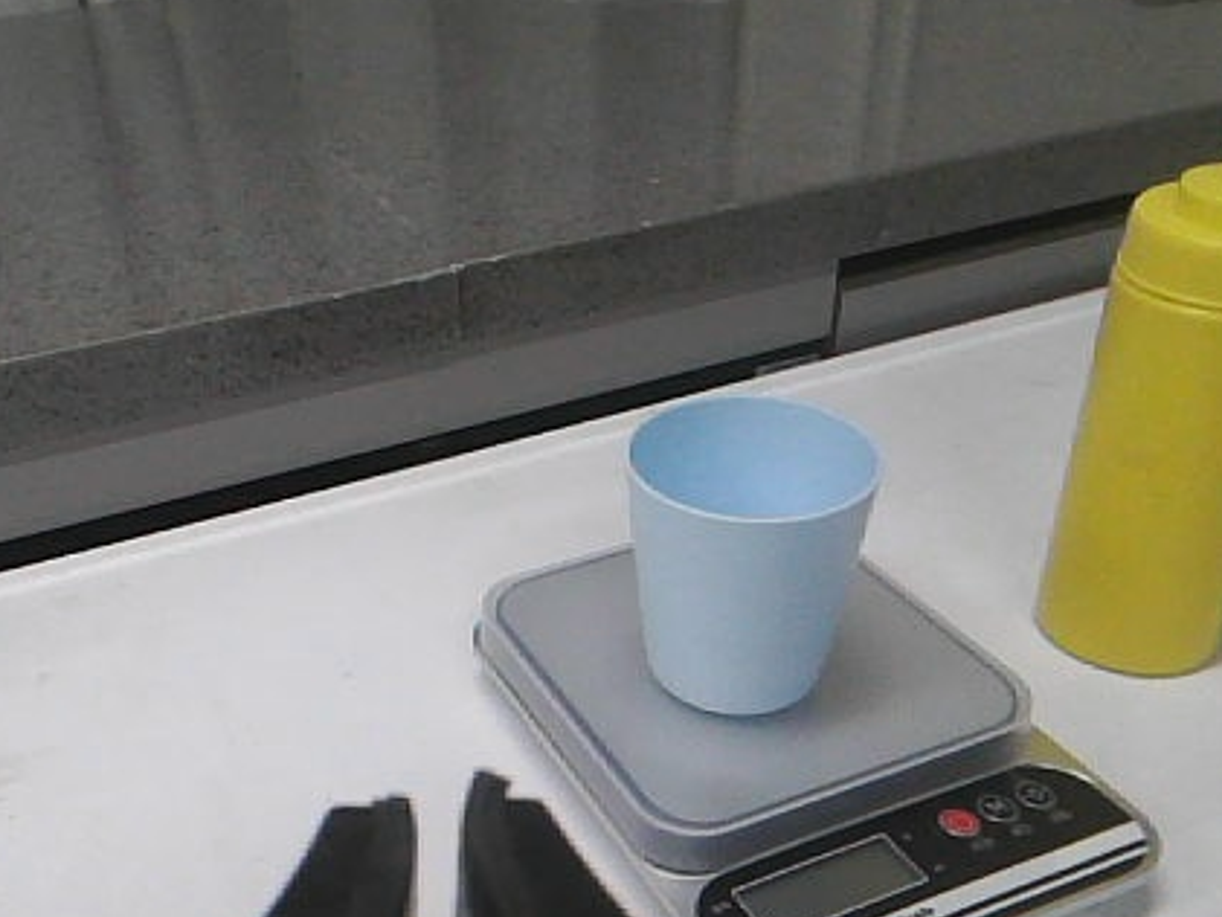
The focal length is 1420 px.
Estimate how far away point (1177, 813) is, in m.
0.462
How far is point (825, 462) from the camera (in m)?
0.444
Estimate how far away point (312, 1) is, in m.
1.082
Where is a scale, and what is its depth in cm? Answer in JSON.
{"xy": [869, 848], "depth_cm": 42.7}
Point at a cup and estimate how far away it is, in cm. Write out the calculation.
Pixel: (753, 491)
Opposite edges: (753, 396), (753, 712)
Size in the image = 712 − 396 = 316 px
True size ≈ 10.1 cm
Distance = focal length × true size ÷ size in the image = 1420 × 10.1 ÷ 316 = 45.4 cm
